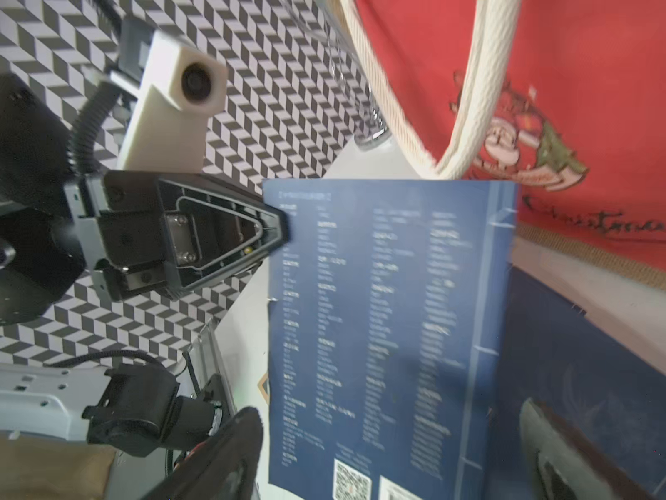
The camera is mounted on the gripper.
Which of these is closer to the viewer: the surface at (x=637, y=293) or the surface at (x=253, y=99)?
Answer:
surface at (x=637, y=293)
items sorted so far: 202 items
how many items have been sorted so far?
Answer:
202 items
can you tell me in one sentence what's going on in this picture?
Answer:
a black robot gripper is at the edge of a dark blue book-like item covered in small pale text, with a red christmas bag nearby and a black, white and grey geometric pattern behind.
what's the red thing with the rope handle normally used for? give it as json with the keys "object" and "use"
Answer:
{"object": "bag", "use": "carrying gifts or other items"}
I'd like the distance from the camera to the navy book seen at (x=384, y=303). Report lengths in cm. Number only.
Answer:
13.9
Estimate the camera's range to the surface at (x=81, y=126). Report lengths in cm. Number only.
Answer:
18.4
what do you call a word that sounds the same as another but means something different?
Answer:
it's called a homophone, like "pair" and "pear".
